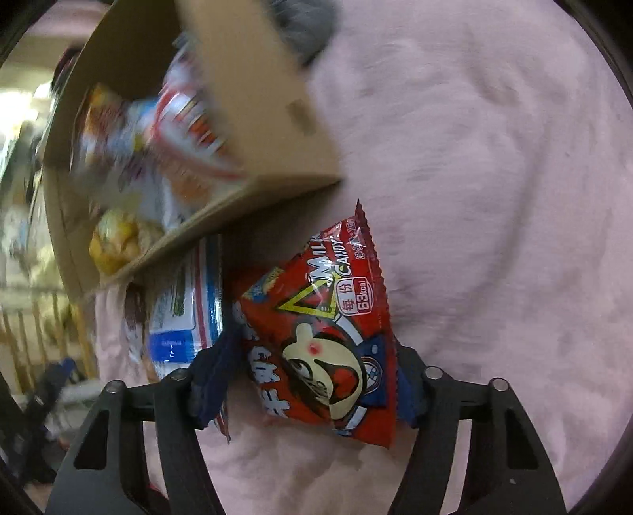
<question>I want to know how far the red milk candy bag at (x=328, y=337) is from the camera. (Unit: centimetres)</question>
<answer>approximately 7.9 centimetres</answer>
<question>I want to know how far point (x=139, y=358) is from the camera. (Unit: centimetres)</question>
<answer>approximately 18.7 centimetres</answer>
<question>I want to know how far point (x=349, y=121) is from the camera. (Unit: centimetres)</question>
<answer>approximately 11.8 centimetres</answer>
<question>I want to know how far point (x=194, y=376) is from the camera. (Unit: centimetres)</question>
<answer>approximately 7.2 centimetres</answer>
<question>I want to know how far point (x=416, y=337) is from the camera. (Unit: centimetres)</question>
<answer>approximately 9.8 centimetres</answer>
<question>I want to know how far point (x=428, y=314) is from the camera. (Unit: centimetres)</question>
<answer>approximately 9.6 centimetres</answer>
